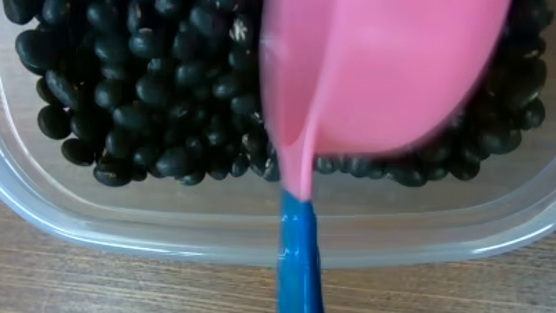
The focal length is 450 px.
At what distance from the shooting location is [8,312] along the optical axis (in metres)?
0.218

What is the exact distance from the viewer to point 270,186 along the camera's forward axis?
0.593 ft

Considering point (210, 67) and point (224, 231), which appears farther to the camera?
point (224, 231)

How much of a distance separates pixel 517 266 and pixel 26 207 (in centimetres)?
16.8

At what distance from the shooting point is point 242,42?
118 millimetres

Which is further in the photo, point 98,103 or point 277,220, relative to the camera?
point 277,220

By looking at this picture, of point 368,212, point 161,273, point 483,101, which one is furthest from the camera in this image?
point 161,273

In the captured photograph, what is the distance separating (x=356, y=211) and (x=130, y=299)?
0.363ft

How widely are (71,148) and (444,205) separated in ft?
0.427

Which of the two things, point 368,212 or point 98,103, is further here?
point 368,212

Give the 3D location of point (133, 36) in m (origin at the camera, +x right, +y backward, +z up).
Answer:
(-0.038, -0.124, 0.032)

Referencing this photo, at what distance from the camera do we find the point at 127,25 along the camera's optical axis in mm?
125

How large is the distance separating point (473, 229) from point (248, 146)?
0.063 metres

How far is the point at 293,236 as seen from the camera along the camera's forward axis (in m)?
0.094

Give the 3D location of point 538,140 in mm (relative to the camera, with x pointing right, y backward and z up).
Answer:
(95, -157, 6)

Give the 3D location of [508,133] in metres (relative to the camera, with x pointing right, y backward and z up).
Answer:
(0.057, -0.108, 0.006)

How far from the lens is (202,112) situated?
127 millimetres

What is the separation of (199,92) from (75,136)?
38 millimetres

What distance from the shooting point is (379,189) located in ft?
0.563

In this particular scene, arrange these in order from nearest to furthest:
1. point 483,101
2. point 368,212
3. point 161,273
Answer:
point 483,101, point 368,212, point 161,273

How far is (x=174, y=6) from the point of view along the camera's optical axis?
12.1 cm

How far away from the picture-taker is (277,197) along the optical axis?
7.11 inches

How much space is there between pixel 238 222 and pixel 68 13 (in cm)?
9.9
